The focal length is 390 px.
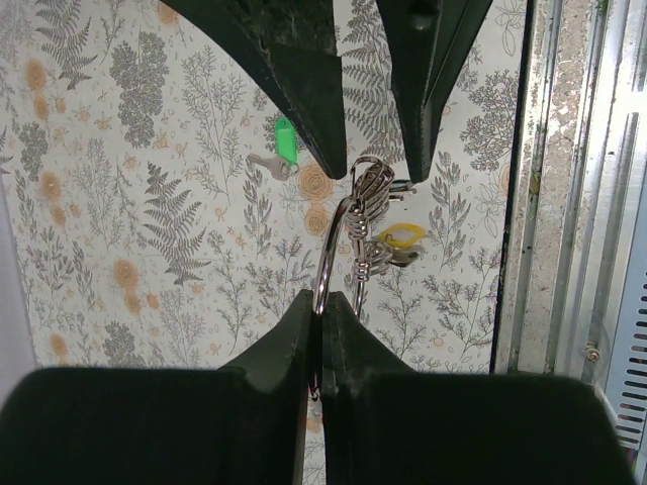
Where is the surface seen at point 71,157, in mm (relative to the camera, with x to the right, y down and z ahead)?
(-344, -123, 526)

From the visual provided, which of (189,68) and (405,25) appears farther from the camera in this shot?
(189,68)

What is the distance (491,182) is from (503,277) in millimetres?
87

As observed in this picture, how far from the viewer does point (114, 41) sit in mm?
457

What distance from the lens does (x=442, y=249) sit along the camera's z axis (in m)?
0.369

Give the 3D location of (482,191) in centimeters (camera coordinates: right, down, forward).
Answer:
(13.8, -5.0, 34.5)

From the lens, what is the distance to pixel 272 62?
13.3cm

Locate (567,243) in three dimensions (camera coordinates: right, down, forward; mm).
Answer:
(204, -4, 329)

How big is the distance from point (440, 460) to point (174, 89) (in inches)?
19.30

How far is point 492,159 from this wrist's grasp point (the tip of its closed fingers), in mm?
256

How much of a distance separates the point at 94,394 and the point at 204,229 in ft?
1.490

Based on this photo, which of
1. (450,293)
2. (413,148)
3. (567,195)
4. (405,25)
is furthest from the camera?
(450,293)

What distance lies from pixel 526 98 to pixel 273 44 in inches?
10.50

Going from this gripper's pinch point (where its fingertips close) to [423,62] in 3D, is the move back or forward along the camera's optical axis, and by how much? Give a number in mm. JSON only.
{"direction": "back", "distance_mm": 33}

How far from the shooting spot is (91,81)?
1.587 ft

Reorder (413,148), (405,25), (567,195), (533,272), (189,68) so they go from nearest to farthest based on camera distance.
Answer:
(405,25) < (413,148) < (567,195) < (533,272) < (189,68)

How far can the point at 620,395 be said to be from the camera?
13.32 inches

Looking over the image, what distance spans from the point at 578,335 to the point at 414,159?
286 mm

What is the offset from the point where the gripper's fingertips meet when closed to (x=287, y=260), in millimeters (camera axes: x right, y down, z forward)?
(-39, -5, 285)

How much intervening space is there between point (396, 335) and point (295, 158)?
210 millimetres

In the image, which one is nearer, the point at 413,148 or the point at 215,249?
the point at 413,148

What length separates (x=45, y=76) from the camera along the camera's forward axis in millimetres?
511

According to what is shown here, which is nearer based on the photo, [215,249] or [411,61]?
[411,61]

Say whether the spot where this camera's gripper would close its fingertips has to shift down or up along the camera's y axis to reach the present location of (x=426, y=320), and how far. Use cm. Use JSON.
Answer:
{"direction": "down", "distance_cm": 5.4}

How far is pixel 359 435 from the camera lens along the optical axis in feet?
0.128

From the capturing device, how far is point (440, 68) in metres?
0.136

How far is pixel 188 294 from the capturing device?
499 mm
